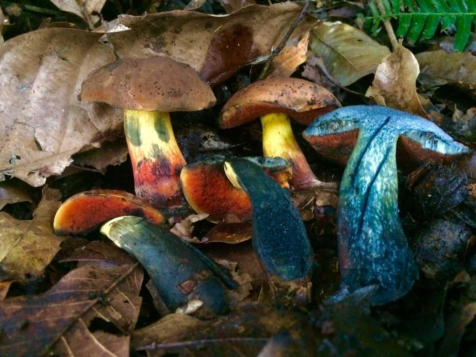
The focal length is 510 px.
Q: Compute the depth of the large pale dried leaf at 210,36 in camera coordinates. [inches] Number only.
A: 13
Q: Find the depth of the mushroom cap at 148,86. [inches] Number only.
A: 11
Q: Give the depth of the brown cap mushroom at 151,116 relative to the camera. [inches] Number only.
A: 12
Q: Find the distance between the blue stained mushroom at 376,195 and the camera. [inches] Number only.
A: 10
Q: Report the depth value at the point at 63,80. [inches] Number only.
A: 12
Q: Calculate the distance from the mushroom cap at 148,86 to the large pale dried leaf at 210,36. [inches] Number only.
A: 3
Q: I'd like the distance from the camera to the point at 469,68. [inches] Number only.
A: 14
